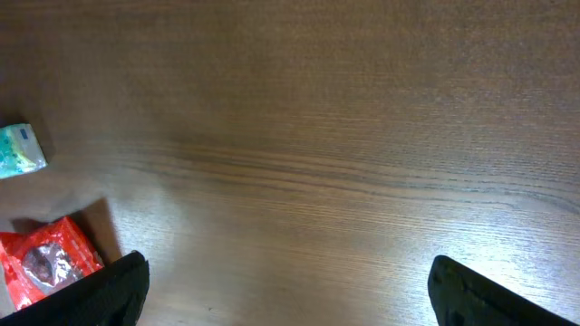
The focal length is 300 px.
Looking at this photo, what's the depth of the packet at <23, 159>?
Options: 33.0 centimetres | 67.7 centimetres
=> 33.0 centimetres
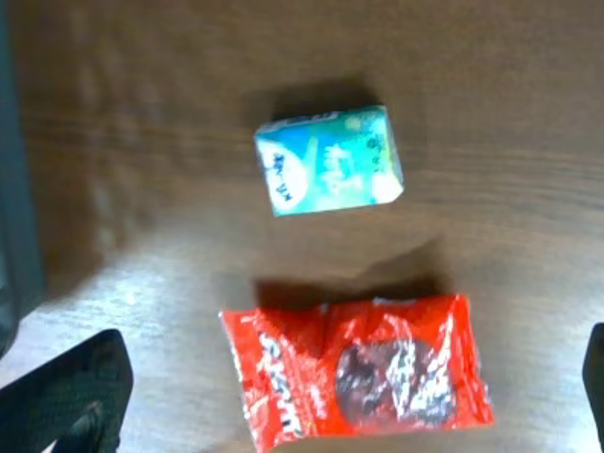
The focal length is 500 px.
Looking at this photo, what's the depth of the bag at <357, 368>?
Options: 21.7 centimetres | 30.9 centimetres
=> 30.9 centimetres
